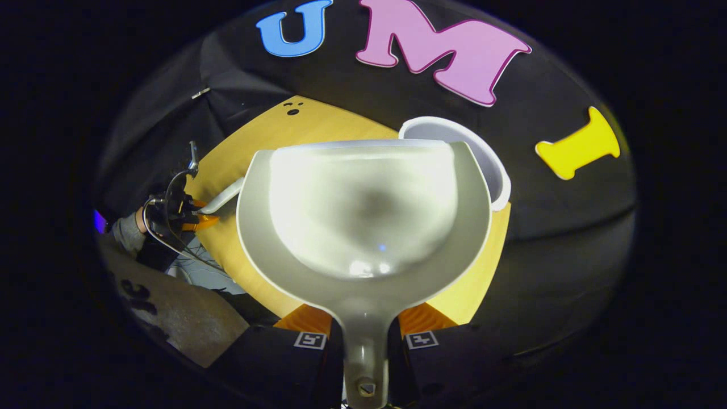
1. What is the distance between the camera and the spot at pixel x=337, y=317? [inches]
3.5 inches
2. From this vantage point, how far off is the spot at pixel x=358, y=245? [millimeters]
149 millimeters
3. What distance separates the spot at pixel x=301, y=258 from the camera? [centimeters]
14.5 centimeters
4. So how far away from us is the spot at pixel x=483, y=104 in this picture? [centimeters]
28.6 centimeters
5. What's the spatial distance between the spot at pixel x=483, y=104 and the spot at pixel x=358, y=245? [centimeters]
44.0 centimeters
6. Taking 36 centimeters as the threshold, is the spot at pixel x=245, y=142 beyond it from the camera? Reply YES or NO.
YES
